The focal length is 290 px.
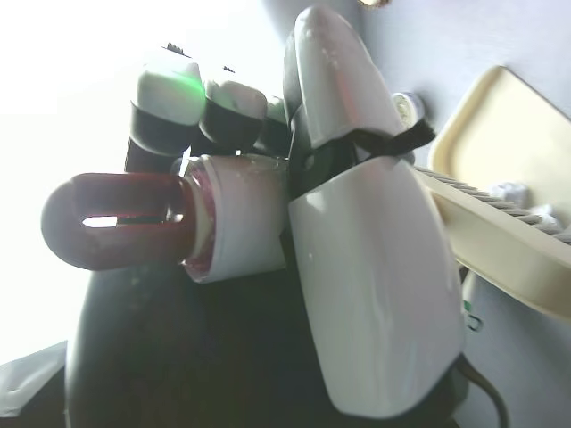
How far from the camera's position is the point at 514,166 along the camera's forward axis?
0.20m

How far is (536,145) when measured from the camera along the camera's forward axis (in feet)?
0.58

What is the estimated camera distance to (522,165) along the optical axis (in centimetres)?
19.1

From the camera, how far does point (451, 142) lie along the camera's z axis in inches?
9.21

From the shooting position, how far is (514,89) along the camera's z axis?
181 millimetres

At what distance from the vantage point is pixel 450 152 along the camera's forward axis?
0.787ft

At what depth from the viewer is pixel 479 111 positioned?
20.8cm
